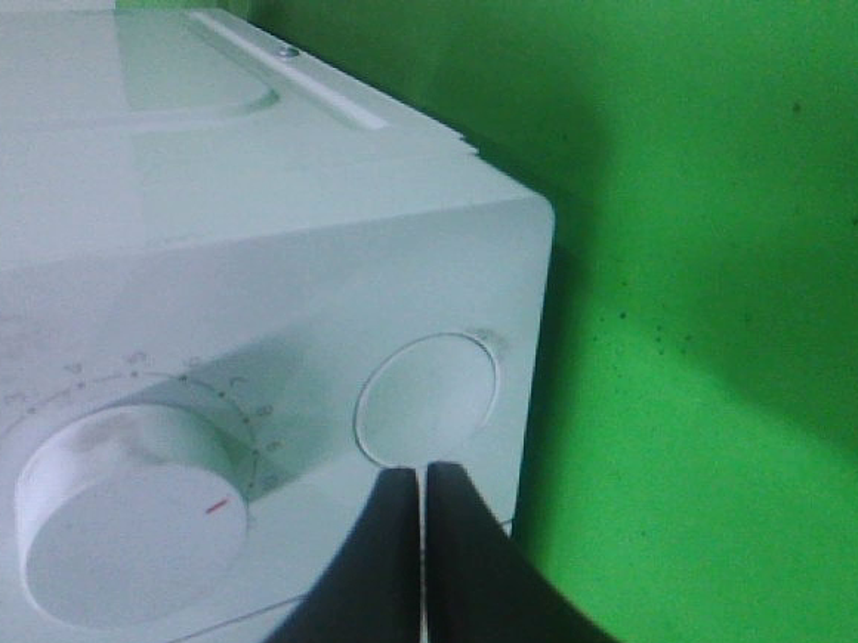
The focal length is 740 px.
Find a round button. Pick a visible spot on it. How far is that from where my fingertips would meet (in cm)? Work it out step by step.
Where the fingertips would meet: pixel (406, 520), depth ≈ 12.0 cm
Round button: pixel (426, 396), depth ≈ 15.5 cm
Ahead = object depth - fingertip depth = 15.5 - 12.0 = 3.5 cm
Right of the fingertips ≈ 0.4 cm
Down from the fingertips ≈ -1.7 cm
Distance = √(ahead² + right² + down²) = √(3.5² + 0.4² + (-1.7)²) = 3.9 cm
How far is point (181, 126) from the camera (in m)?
0.180
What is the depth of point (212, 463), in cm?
12.7
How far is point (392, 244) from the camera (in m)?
0.137
